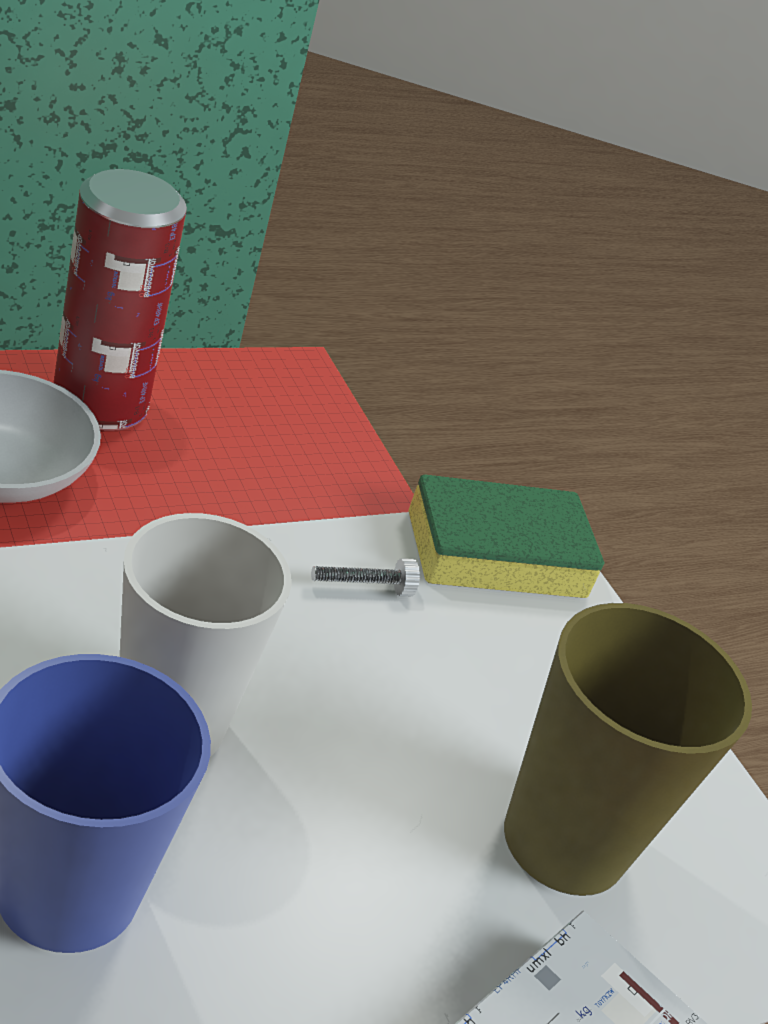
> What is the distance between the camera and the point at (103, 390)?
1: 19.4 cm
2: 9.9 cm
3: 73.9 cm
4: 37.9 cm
3
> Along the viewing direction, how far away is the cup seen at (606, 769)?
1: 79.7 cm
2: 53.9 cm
2
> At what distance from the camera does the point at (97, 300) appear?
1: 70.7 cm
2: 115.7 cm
1
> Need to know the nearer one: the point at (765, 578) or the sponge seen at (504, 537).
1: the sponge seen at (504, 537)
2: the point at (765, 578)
1
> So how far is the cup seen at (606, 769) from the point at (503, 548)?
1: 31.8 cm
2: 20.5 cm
2
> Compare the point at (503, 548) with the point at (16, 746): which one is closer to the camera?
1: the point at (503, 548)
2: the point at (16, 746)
2
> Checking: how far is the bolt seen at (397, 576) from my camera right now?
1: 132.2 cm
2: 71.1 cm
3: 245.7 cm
2
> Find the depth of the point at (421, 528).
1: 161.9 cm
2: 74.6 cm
2
